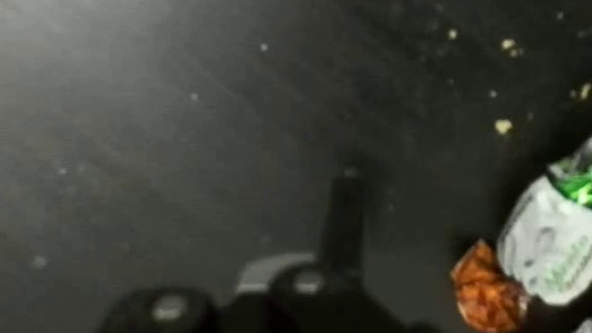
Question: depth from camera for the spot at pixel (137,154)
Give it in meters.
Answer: 0.171 meters

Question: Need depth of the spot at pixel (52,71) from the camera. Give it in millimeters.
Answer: 165 millimeters

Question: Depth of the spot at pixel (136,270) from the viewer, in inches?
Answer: 7.3 inches

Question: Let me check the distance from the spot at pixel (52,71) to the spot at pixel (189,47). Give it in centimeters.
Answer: 2.8 centimeters

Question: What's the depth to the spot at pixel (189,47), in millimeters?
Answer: 159 millimeters

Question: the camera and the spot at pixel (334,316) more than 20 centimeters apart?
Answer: no

